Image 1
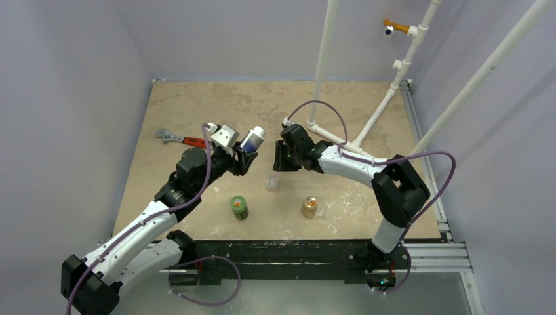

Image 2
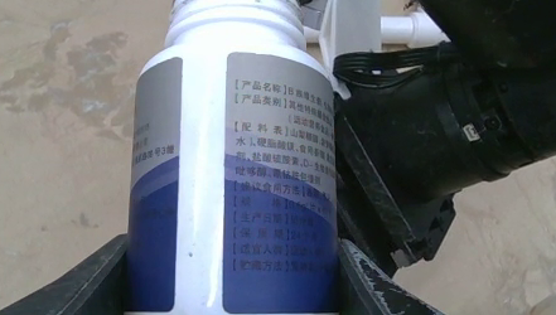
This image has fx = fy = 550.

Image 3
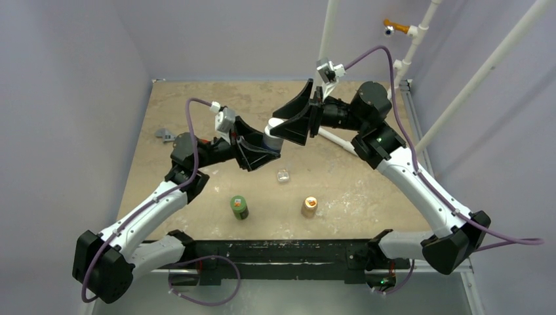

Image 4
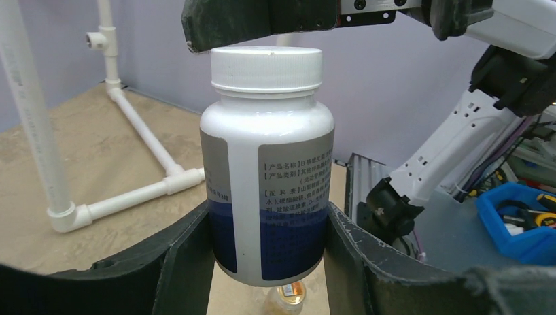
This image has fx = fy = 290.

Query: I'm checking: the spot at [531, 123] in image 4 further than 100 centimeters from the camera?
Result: No
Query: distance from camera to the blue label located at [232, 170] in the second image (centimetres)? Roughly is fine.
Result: The camera is 11 centimeters from the blue label located at [232, 170] in the second image.
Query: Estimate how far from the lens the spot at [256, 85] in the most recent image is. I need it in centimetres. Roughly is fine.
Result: Maybe 9 centimeters.
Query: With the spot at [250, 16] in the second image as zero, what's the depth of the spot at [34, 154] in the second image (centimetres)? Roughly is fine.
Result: 29 centimeters.
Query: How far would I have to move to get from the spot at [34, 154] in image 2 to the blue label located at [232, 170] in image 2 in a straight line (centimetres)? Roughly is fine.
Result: Somewhere around 36 centimeters.
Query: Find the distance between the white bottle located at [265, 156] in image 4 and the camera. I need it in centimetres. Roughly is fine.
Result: Somewhere near 9 centimeters.
